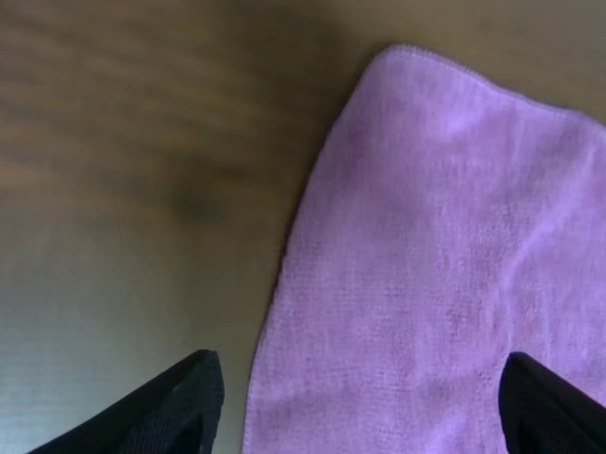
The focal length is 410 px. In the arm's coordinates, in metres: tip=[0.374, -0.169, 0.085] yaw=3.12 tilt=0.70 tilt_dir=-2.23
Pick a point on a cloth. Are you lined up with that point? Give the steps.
Cloth: at (476, 251)
Spot straight below the gripper: (257, 321)
Gap right in the image ≈ 0.122 m
Gap up in the image ≈ 0.034 m
Image right, in the arm's axes = (cos(yaw), sin(yaw)) = (cos(3.12), sin(3.12)) = (-1.000, 0.022)
Image up, in the arm's axes = (-sin(yaw), cos(yaw)) = (-0.022, -1.000)
Move = gap right · image right + gap up · image up = 0.122 · (-1.000, 0.022) + 0.034 · (-0.022, -1.000) = (-0.123, -0.031) m
Goal = tip + move = (0.374, -0.169) + (-0.123, -0.031) = (0.251, -0.200) m
Distance to move = √((-0.123)² + (-0.031)²) = 0.127 m
Lined up (within 0.02 m)? 0.127 ≥ 0.02, so no
